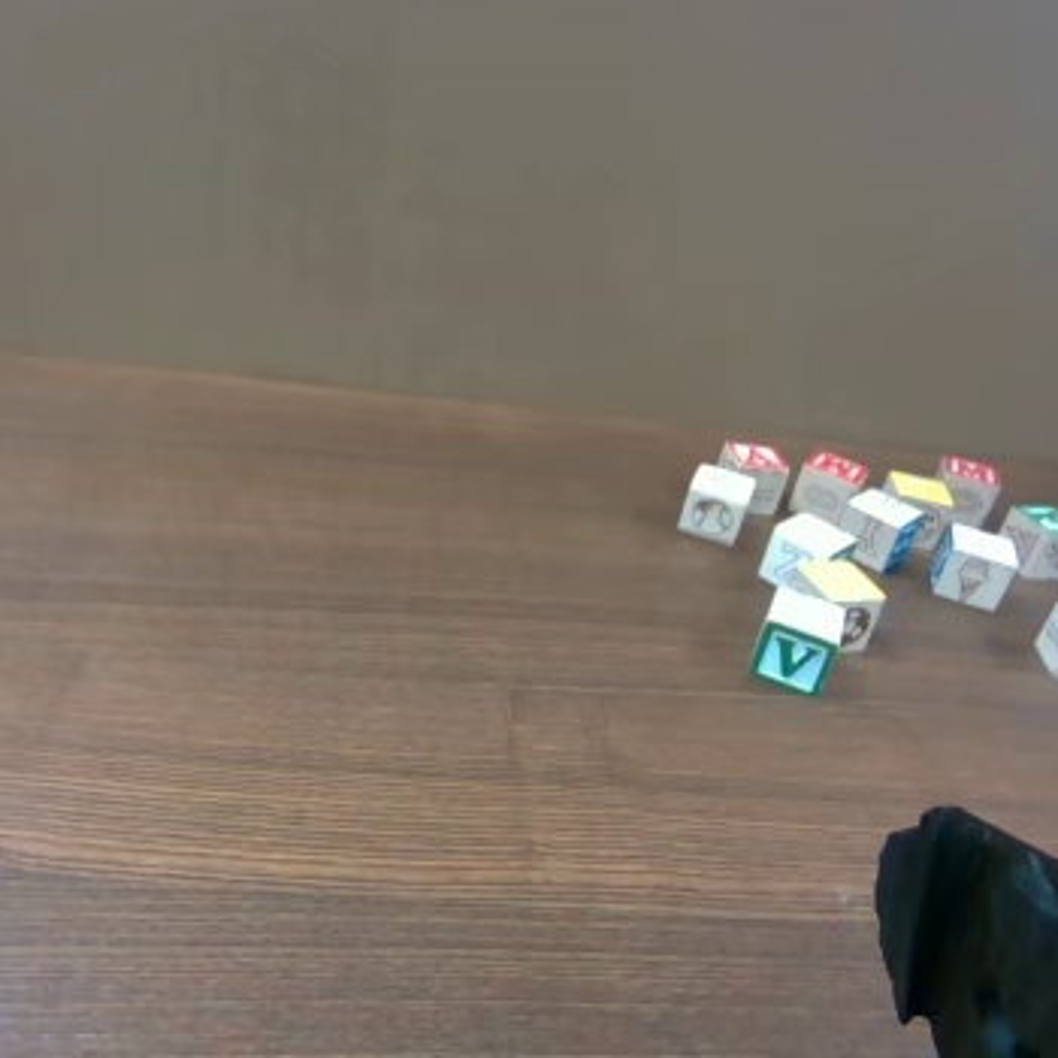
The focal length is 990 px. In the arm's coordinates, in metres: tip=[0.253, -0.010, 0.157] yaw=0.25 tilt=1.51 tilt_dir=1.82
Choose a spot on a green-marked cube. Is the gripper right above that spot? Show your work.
Green-marked cube: at (793, 651)
Spot straight below the gripper: below the picture
Gap right in the picture ≈ 0.170 m
Gap up in the picture ≈ 0.263 m
Picture right, in the arm's axes = (cos(yaw), sin(yaw)) = (cos(0.25), sin(0.25)) = (0.969, 0.247)
Picture up, in the arm's axes = (-sin(yaw), cos(yaw)) = (-0.247, 0.969)
Move = gap right * picture right + gap up * picture up = 0.170 * (0.969, 0.247) + 0.263 * (-0.247, 0.969) = (0.100, 0.297) m
New position = tip + move = (0.253, -0.010) + (0.100, 0.297) = (0.353, 0.287) m
Length of the move = sqrt(0.100^2 + 0.297^2) = 0.313 m
Lined up (within 0.02 m)? 0.313 >= 0.02, so no
